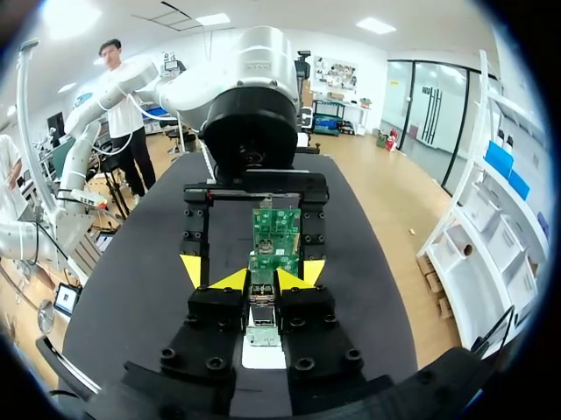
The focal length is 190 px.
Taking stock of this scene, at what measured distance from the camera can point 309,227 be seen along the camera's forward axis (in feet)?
0.505

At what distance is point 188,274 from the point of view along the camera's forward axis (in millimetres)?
314

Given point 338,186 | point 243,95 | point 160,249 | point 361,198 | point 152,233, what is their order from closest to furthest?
point 243,95 → point 160,249 → point 152,233 → point 338,186 → point 361,198

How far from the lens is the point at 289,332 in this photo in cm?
6.2

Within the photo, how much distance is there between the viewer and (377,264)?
333 mm

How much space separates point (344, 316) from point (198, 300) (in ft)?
0.927

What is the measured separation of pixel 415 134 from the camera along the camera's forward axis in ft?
9.180

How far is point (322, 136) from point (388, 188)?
189.4 centimetres

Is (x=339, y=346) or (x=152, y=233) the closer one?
(x=339, y=346)

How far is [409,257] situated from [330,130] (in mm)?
2974

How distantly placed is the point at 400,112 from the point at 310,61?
89.09 inches

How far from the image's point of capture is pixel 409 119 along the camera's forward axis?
9.412 ft

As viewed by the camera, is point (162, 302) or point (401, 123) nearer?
point (162, 302)

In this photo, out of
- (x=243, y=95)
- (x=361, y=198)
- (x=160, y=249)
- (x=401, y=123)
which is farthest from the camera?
(x=401, y=123)

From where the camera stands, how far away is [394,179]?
212.1 centimetres

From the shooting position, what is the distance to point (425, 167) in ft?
8.403

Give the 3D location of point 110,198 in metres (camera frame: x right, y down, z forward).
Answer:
(-2.057, -0.075, 1.739)

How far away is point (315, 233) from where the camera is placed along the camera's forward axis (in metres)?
0.152

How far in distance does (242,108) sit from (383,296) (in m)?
0.374

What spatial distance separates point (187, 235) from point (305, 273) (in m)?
0.106

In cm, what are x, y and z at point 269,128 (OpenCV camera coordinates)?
(0.0, -4.7, 10.7)

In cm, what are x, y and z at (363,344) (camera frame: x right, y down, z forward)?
(15.2, 22.7, 20.4)

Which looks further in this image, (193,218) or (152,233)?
(152,233)
